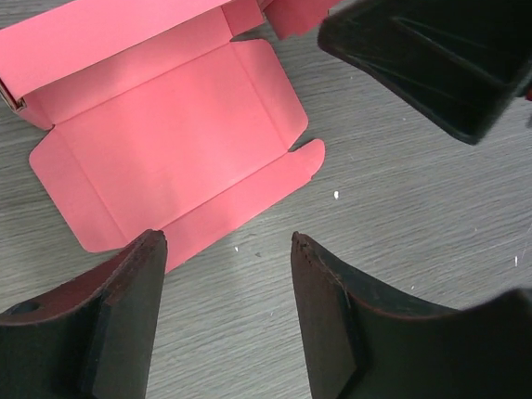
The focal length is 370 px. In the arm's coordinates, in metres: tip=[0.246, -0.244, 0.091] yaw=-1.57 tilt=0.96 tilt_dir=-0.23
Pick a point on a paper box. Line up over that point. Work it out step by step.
Paper box: at (175, 120)
Spot straight below the gripper: (189, 231)
Gap right in the image ~ -0.009 m
Gap up in the image ~ 0.067 m
Image right, in the arm's axes = (cos(yaw), sin(yaw)) = (cos(-1.57), sin(-1.57)) = (0.001, -1.000)
Image up, in the arm's axes = (-sin(yaw), cos(yaw)) = (1.000, 0.001)
Move = gap right * image right + gap up * image up = -0.009 * (0.001, -1.000) + 0.067 * (1.000, 0.001) = (0.067, 0.009) m
Target = tip + move = (0.246, -0.244) + (0.067, 0.009) = (0.313, -0.235) m
Length of the move = sqrt(0.067**2 + 0.009**2) = 0.068 m
Lined up to begin with (within 0.02 m)? 0.068 >= 0.02, so no
